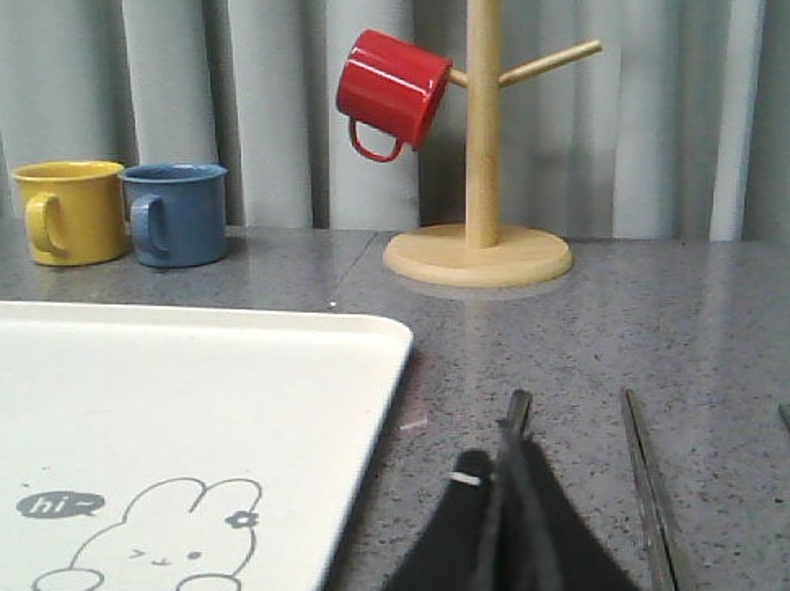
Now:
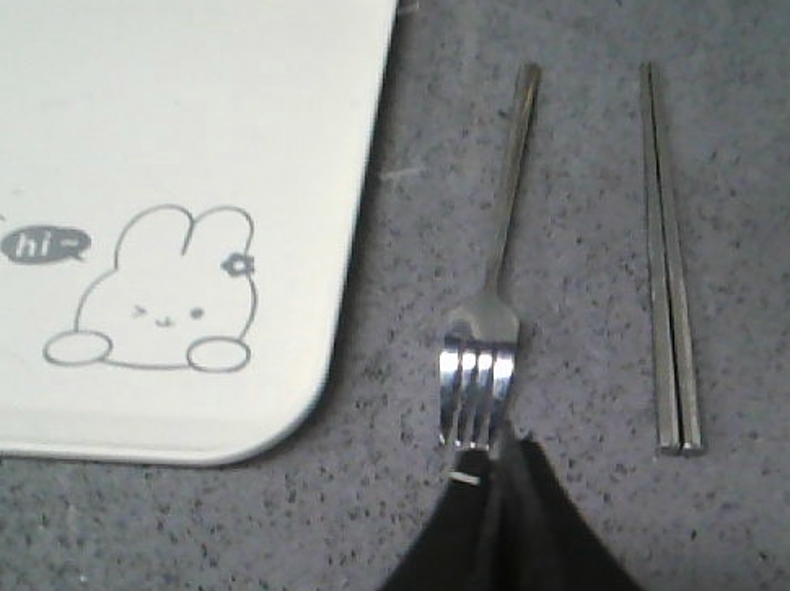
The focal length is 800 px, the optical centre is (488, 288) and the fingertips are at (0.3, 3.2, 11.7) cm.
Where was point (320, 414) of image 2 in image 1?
out of view
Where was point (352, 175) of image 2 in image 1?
[359, 454]
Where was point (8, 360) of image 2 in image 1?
out of view
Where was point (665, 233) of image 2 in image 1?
[655, 496]
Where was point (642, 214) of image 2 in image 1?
[632, 488]
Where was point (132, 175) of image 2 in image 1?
[156, 458]
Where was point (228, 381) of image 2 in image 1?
out of view
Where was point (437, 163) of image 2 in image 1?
[438, 452]
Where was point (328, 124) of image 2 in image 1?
[342, 426]
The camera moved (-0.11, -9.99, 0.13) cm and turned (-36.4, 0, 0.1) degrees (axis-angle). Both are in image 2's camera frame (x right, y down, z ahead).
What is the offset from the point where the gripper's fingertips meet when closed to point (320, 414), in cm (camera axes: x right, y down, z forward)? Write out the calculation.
Match in image 1: out of view, so can't triangulate
Depth by eye ≈ 25.9 cm
Right of the camera = (x - centre x) · depth / focal length = (320 - 488) · 25.9 / 800 = -5.4 cm
Down from the camera = (y - centre y) · depth / focal length = (414 - 288) · 25.9 / 800 = 4.1 cm
Offset = (right, down, depth) - fingertips = (-5.4, 4.1, 25.9) - (0.3, 3.2, 11.7) = (-5.7, 0.9, 14.2) cm
Between the fingers? no
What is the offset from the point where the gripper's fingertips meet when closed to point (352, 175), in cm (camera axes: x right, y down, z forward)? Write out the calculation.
Match in image 1: (359, 454)
Lens distortion: small
Corrected for the turn = (359, 454) rotated by (36.4, 0, -0.1) degrees = (349, -79)
Disparity in y = -79 - 175 = -254 px
Pixels from centre = -79 - 288 = -367 px
Depth = (focal length · move down - pixels from centre · move ahead) / disparity = (800 · (-9.99) - (-367) · 0.13) / (-254) = (-7992 - (-47.71)) / (-254) = -7944.29 / (-254) = 31.3 cm
Right of the camera = (x - centre x) · depth / focal length = (352 - 488) · 31.3 / 800 = -5.3 cm
Down from the camera = (y - centre y) · depth / focal length = (175 - 288) · 31.3 / 800 = -4.4 cm
Offset = (right, down, depth) - fingertips = (-5.3, -4.4, 31.3) - (0.3, 3.2, 11.7) = (-5.6, -7.6, 19.6) cm
Between the fingers? no
